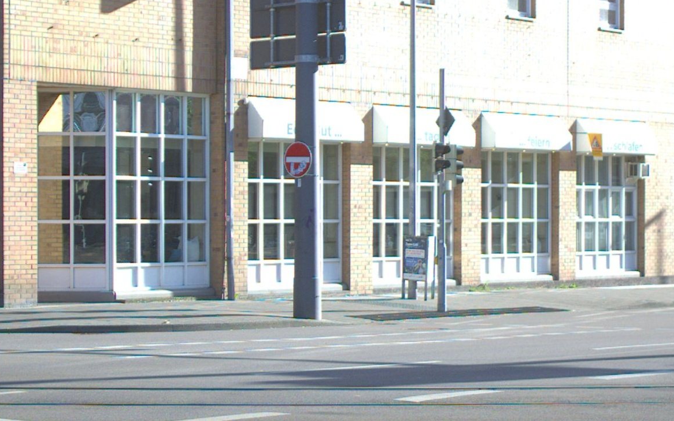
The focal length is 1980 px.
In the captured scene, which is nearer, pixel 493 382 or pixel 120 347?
pixel 493 382

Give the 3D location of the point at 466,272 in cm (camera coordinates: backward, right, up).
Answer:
(-4357, 284, -134)

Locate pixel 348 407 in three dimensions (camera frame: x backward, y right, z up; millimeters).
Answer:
(-15851, 97, -1572)

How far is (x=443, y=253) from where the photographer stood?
39386mm

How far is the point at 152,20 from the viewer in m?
36.0

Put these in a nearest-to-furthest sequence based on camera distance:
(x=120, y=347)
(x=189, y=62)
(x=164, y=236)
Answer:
(x=120, y=347)
(x=189, y=62)
(x=164, y=236)

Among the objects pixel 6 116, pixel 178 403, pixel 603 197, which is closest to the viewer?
pixel 178 403

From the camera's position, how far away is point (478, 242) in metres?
43.5

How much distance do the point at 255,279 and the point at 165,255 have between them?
744 centimetres

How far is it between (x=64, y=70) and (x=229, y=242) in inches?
210

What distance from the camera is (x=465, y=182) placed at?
36.6 meters

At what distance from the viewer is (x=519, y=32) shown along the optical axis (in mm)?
44702

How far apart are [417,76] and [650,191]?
10056 millimetres

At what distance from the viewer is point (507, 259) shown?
44.7 meters

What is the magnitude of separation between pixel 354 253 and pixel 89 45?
843 centimetres

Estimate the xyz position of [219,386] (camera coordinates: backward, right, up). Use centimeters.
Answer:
(-1781, -106, -157)

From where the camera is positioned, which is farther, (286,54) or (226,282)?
(226,282)

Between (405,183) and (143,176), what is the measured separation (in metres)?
6.38

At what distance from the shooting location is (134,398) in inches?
653

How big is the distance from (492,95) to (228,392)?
89.6 ft

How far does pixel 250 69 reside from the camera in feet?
124

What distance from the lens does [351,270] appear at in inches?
1596

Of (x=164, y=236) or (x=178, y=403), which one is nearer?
(x=178, y=403)
